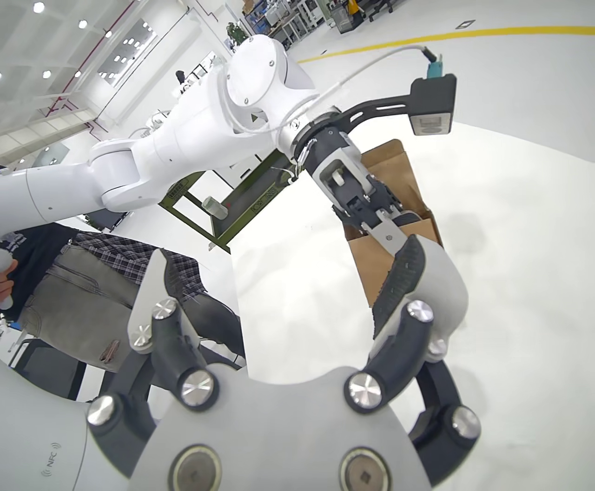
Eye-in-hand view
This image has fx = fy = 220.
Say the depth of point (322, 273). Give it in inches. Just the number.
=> 16.9
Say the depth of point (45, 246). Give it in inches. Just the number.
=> 20.9
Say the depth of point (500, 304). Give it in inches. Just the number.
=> 9.2
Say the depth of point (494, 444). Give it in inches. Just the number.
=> 7.0
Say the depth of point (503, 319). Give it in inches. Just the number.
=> 8.9
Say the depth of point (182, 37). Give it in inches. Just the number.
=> 198.2
